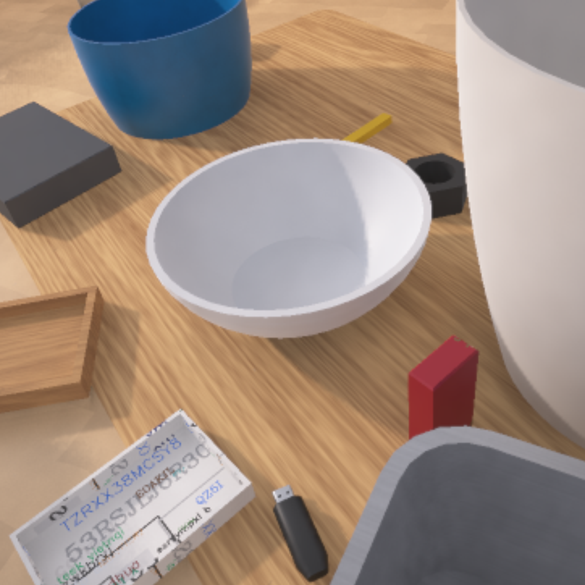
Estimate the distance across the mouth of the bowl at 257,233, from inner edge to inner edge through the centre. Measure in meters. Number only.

0.136

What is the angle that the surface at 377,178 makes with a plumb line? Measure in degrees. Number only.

24

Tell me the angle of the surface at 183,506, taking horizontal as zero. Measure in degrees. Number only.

0

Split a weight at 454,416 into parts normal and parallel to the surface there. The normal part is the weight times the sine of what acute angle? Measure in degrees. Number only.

0

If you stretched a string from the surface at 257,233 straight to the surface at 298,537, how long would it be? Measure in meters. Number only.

0.185

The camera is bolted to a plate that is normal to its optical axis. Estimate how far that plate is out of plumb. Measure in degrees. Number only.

43

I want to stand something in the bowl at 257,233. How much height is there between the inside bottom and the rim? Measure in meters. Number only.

0.046

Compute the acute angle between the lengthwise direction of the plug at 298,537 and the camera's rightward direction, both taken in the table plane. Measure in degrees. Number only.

68

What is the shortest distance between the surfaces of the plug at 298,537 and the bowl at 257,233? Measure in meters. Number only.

0.064

